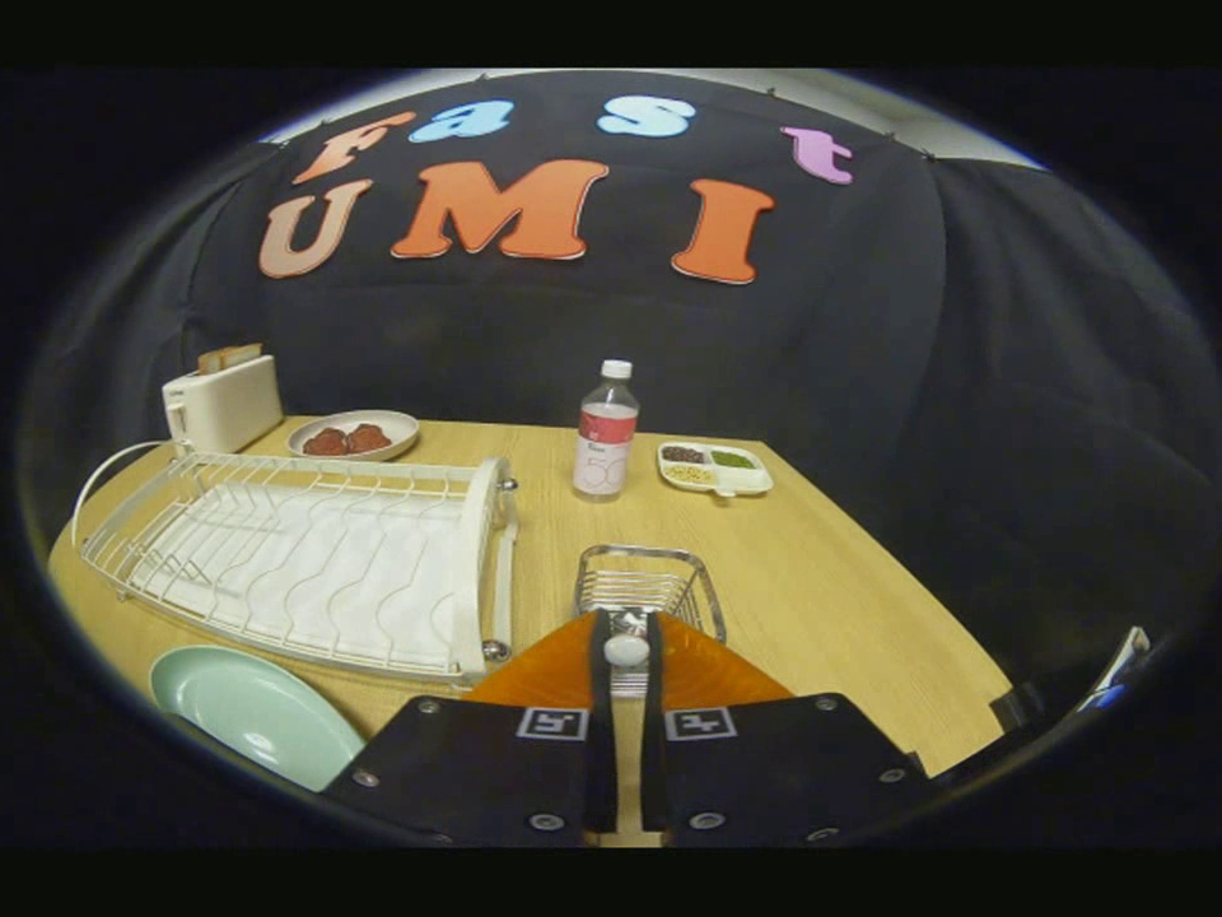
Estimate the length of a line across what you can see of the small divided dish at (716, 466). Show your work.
Real span: about 16.0 cm
Edges: (656, 463), (770, 477)
Apparent span = sqrt((770 - 656)^2 + (477 - 463)^2) = 115 px
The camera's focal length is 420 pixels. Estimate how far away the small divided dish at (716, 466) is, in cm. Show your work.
Distance = focal length * real span / apparent span = 420 * 16.0 / 115 = 58.4 cm
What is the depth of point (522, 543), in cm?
38.6
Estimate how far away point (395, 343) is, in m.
0.678
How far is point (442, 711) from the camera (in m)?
0.070
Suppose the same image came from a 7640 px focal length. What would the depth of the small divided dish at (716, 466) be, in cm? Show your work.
Distance = focal length * real span / apparent span = 7640 * 16.0 / 115 = 1063.0 cm
